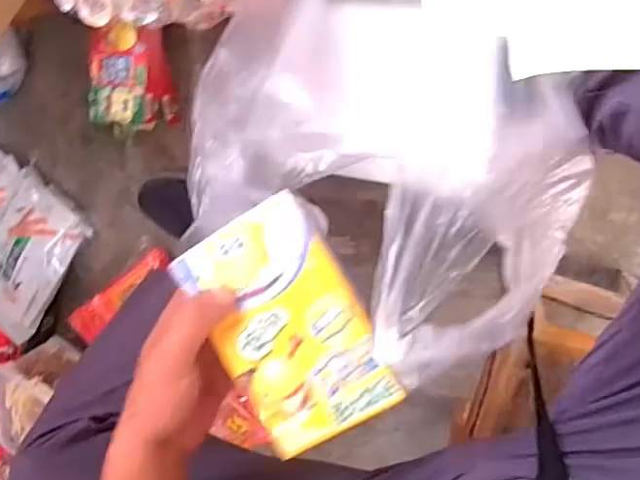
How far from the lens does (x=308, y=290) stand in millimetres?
377

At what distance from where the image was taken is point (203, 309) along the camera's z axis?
0.373 meters

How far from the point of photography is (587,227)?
725 mm

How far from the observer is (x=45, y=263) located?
3.058 feet

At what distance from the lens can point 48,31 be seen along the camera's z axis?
0.845 meters

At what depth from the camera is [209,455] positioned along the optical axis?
1.653ft

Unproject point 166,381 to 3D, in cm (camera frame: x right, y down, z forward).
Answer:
(-9.9, 8.9, 36.6)

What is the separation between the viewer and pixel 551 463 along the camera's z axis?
0.326m

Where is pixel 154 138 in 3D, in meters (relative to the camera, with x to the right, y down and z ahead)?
(-0.245, -0.157, 0.865)

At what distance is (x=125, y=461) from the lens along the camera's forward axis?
357mm

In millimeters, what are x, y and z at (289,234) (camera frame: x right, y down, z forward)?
(-19, -3, 375)

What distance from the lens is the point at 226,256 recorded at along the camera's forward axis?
0.382 m
